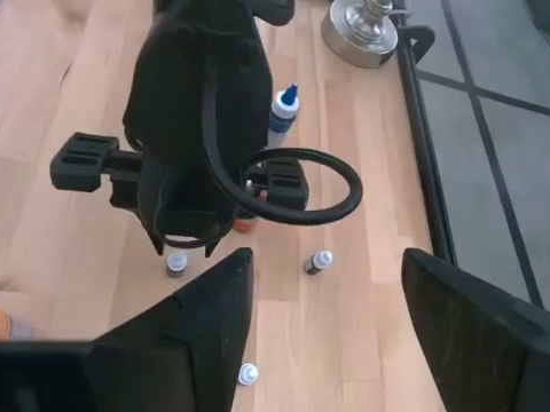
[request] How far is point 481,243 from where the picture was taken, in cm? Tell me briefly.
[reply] Point 481,243 has a depth from the camera of 168.1 centimeters.
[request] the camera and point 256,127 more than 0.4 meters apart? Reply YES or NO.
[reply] NO
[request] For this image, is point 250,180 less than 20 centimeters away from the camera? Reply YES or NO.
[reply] NO
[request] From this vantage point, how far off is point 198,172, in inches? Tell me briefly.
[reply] Seen from the camera, point 198,172 lies at a depth of 7.9 inches.
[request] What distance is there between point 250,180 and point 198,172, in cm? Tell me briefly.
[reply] distance from point 250,180 to point 198,172 is roughly 9.3 centimeters
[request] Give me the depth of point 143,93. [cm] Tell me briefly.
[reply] The estimated depth of point 143,93 from the camera is 15.7 centimeters.
